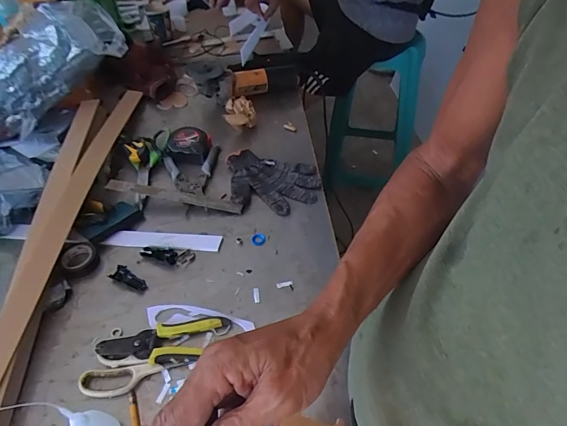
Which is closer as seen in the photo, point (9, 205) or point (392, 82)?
point (9, 205)

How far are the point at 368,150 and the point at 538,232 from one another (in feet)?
6.002

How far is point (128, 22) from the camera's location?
127.4 centimetres

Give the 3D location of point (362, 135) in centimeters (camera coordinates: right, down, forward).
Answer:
(40.9, -39.4, 195.8)

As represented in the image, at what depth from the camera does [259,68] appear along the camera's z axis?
0.954m

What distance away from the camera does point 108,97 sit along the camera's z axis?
3.442ft

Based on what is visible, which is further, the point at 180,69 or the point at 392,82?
the point at 392,82

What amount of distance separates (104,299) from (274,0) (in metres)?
0.988

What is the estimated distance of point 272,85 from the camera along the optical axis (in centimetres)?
96.2

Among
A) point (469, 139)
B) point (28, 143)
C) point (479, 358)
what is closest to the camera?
point (479, 358)

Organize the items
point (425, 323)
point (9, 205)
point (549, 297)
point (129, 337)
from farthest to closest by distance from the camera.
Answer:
point (9, 205) > point (129, 337) > point (425, 323) > point (549, 297)

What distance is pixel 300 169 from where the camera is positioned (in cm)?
76.9

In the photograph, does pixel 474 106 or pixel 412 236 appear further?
pixel 412 236

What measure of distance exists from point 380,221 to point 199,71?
683 millimetres

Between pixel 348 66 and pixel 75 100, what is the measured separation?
2.651ft

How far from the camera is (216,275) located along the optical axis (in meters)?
0.610

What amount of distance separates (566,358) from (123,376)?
0.493 m

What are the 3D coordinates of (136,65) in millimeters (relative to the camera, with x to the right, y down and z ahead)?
(-371, -372, 982)

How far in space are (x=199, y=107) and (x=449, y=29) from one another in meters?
1.027

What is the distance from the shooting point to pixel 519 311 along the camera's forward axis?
9.25 inches

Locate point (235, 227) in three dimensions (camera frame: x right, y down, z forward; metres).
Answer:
(-0.084, 0.027, 0.677)

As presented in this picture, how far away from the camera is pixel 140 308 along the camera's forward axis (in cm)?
57.3

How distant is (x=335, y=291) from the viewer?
0.285 meters
